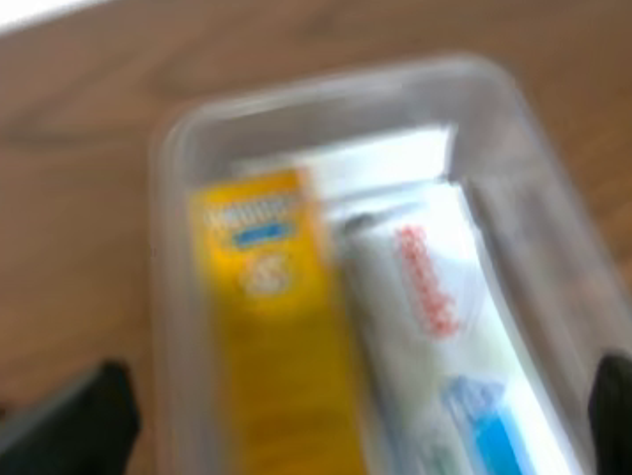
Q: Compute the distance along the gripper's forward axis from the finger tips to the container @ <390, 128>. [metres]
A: about 0.150 metres
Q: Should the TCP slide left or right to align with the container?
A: right
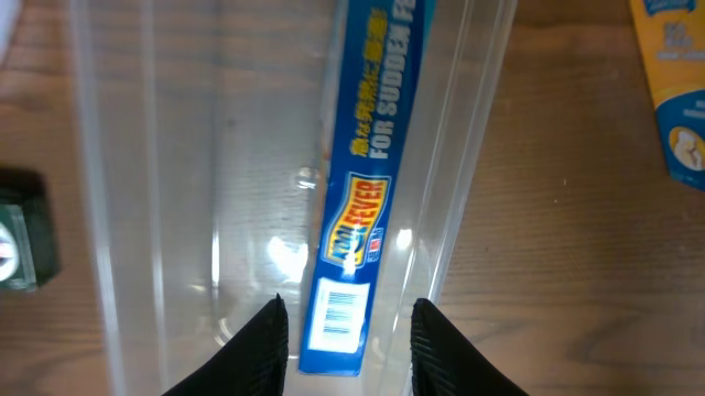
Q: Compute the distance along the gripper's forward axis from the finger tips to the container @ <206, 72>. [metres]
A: about 0.146 metres
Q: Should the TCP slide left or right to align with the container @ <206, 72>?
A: left
